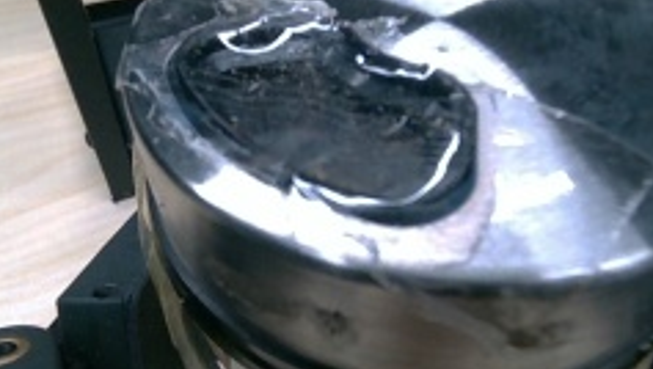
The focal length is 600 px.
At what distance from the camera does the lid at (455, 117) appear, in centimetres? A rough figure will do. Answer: 6 cm
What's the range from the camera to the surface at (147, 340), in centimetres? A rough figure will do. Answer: 8 cm
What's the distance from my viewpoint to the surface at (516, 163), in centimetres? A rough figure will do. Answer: 5 cm
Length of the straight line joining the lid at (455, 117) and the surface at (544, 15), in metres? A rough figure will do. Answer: 0.02 m
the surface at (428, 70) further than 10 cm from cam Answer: No
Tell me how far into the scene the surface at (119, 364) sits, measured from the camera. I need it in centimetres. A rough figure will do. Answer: 7 cm
